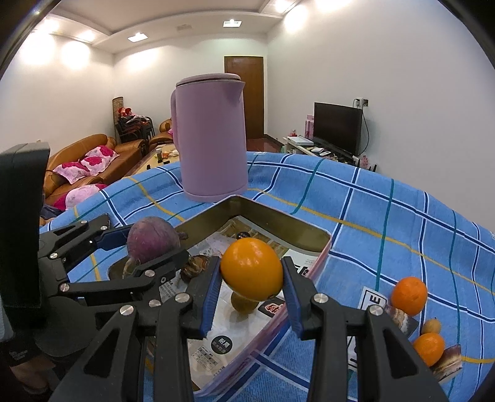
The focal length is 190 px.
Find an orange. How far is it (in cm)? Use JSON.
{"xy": [250, 264], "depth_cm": 10.0}
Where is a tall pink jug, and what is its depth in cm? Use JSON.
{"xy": [207, 105], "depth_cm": 26.1}
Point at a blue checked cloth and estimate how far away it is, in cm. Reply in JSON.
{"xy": [390, 231], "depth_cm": 24.6}
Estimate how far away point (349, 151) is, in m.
1.537
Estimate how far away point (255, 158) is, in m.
0.445
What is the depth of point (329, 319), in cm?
6.1
